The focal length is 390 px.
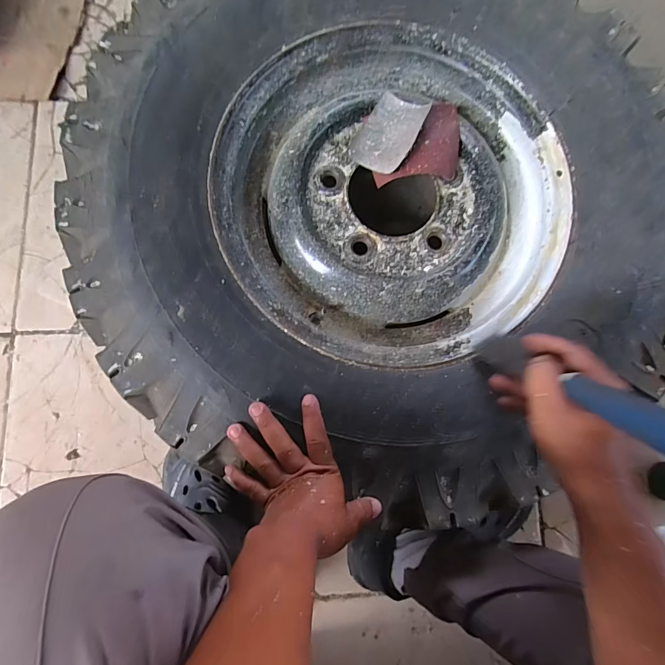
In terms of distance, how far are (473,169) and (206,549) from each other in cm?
50.8

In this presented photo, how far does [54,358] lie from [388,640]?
649mm

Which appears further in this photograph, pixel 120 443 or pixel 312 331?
pixel 120 443

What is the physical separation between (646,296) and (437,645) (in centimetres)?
55.3

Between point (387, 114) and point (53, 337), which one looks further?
point (53, 337)

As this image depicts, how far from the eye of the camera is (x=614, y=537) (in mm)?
264

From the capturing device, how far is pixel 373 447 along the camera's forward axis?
1.301ft

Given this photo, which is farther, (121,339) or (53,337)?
(53,337)

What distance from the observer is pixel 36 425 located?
573 mm

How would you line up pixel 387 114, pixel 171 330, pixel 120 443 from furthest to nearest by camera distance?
pixel 120 443 → pixel 387 114 → pixel 171 330

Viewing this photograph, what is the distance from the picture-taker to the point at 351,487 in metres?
0.402

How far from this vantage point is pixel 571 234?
1.557 ft

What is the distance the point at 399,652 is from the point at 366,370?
1.465ft

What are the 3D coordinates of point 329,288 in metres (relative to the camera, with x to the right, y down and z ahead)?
(-0.004, -0.054, 0.474)

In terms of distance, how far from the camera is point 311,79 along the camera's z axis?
0.521m

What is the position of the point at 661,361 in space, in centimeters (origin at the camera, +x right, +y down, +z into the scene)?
(37.5, 3.4, 44.2)

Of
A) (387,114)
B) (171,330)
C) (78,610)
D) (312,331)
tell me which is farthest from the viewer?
(387,114)

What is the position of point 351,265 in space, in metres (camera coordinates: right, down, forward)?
(0.024, -0.083, 0.480)

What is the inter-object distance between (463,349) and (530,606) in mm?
259

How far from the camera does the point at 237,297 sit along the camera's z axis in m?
0.430

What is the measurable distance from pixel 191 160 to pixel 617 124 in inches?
20.11

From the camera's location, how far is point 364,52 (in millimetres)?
514

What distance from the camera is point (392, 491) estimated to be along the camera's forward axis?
1.318 feet
